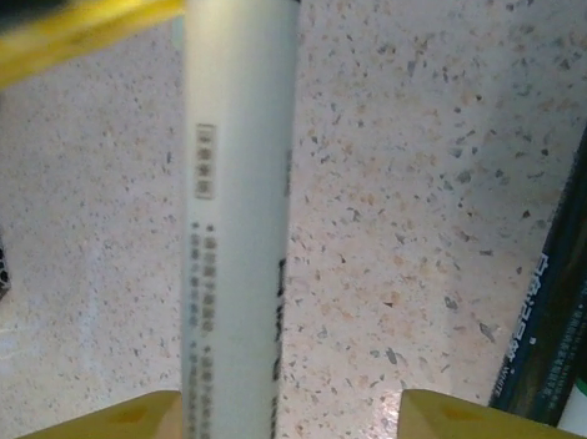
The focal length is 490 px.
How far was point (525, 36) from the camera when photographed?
122 millimetres

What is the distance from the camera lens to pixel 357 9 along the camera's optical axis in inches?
6.07

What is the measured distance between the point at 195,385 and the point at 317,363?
11.1 centimetres

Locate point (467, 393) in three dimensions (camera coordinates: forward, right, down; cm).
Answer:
(13.4, 4.8, 4.8)

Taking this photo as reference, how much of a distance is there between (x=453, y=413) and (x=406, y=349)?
0.228 feet

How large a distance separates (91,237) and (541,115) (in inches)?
9.64

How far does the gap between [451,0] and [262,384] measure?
11.7 cm

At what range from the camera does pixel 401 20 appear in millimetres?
144

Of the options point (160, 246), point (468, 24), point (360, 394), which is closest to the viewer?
point (468, 24)

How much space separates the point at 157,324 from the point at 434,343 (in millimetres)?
147

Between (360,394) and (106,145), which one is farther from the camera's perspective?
(106,145)

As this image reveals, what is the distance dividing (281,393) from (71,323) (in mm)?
186

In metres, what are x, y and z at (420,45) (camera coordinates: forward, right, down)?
(0.141, 0.036, -0.049)

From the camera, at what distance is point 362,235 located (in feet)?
0.511

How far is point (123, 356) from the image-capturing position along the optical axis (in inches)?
10.38

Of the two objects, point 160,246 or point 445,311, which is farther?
point 160,246

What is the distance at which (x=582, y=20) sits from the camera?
11.3 cm

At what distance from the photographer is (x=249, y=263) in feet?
0.198

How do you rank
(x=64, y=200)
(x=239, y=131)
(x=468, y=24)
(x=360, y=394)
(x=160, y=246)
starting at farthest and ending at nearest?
(x=64, y=200), (x=160, y=246), (x=360, y=394), (x=468, y=24), (x=239, y=131)

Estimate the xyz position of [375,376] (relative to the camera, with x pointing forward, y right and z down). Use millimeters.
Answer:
(154, 26, 50)

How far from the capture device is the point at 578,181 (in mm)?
103

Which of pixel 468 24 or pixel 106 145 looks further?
pixel 106 145

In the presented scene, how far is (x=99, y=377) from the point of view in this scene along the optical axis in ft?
0.934
